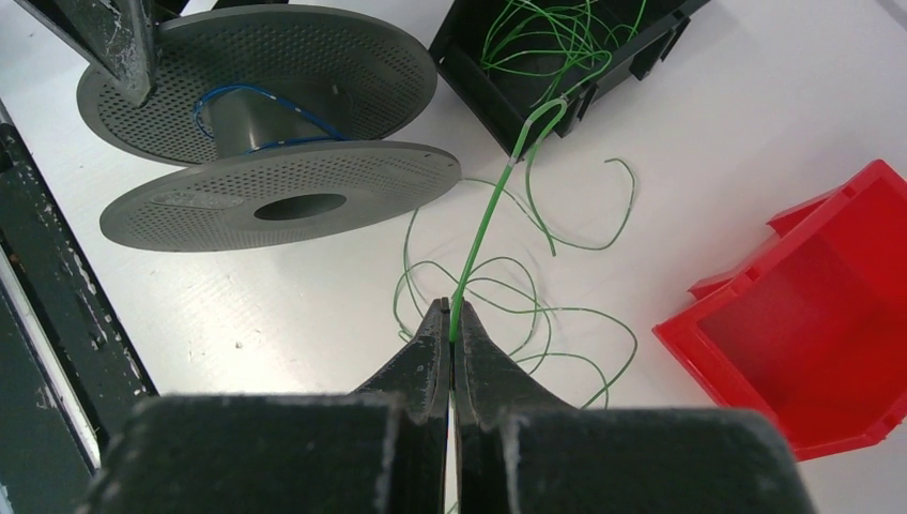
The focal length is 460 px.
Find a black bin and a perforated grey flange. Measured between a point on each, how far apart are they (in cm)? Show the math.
Black bin: at (498, 95), depth ≈ 35.1 cm
Perforated grey flange: at (256, 43), depth ≈ 21.1 cm
Difference in the image plane ≈ 12.7 cm
Depth difference = 35.1 − 21.1 = 14.0 cm
Straight-line distance = √(difference in the image plane² + depth difference²) = √(12.7² + 14.0²) = 18.9 cm
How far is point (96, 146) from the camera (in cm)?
39.5
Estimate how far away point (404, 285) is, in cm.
36.7
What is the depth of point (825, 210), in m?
0.296
